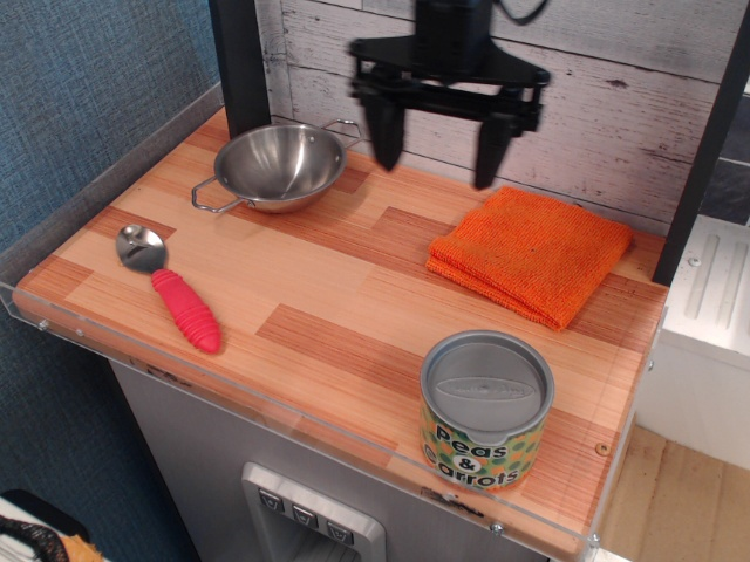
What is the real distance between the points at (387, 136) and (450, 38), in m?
0.070
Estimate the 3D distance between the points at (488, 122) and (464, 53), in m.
0.037
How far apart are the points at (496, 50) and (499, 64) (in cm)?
1.3
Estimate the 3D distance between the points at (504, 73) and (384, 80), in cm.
6.3
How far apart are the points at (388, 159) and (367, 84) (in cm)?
4.7
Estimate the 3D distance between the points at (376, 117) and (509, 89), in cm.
7.1
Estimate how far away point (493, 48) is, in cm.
36.1
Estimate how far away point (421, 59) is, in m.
0.346
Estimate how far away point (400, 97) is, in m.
0.375
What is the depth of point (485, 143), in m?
0.364
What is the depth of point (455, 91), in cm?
36.8
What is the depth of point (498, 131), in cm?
35.6
